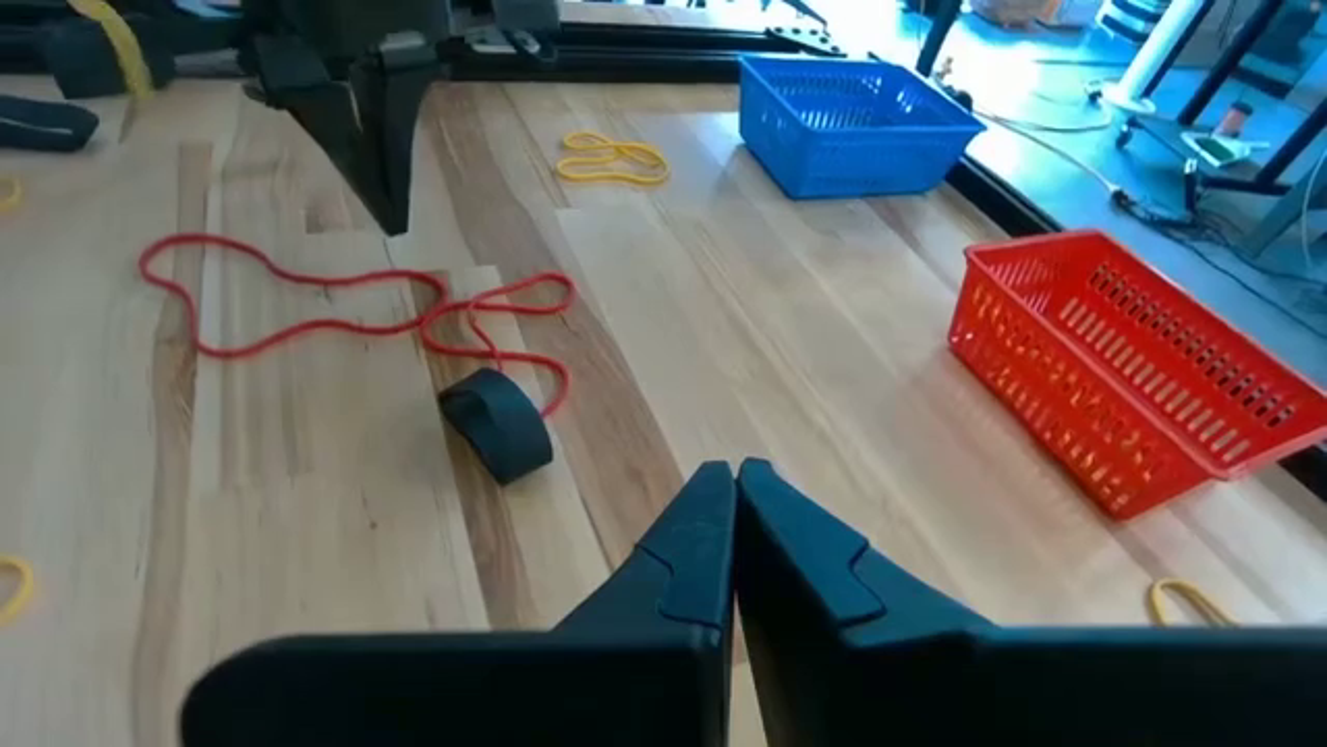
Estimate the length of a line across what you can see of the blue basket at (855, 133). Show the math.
Physical size ~ 16.7 cm
Edge pixels: (741, 127), (983, 127)
Size in the image = 983 - 741 = 242 px
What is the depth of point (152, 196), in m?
0.34
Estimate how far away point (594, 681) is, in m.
0.03
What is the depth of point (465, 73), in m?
0.49
